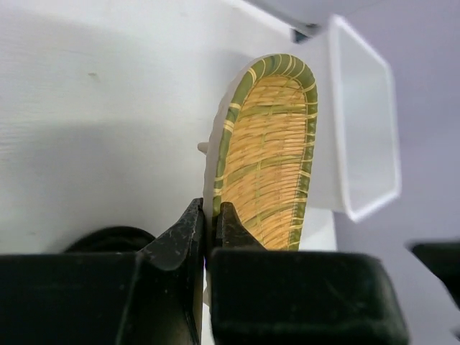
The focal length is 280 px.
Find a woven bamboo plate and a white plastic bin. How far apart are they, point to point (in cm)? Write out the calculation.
Woven bamboo plate: at (259, 154), depth ≈ 21.4 cm
White plastic bin: at (356, 167), depth ≈ 65.1 cm
Offset across the image ≈ 28.0 cm
Depth offset = 65.1 − 21.4 = 43.7 cm
Straight-line distance = √(offset across the image² + depth offset²) = √(28.0² + 43.7²) = 51.9 cm
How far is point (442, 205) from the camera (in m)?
0.648
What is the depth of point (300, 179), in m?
0.253
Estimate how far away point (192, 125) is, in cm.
38.9
